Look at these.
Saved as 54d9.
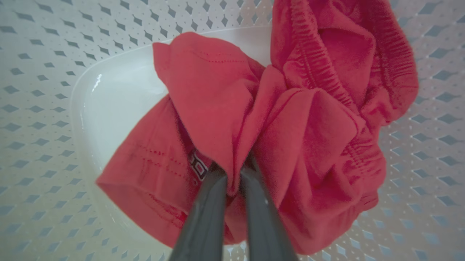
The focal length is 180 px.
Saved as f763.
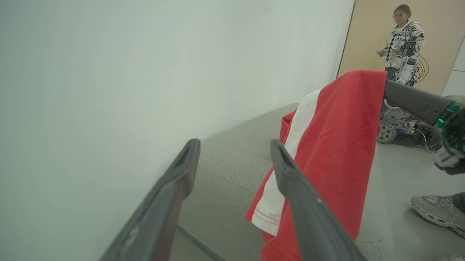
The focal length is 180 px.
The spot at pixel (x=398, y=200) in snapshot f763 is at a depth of 89.7 centimetres.
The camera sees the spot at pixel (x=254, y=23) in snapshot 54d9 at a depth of 16.0 centimetres.
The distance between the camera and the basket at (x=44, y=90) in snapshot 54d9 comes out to 14.7 centimetres.
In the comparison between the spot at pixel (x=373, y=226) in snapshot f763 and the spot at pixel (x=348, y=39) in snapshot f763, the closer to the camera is the spot at pixel (x=373, y=226) in snapshot f763.
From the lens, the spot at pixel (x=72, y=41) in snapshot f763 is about 30.6 centimetres away.
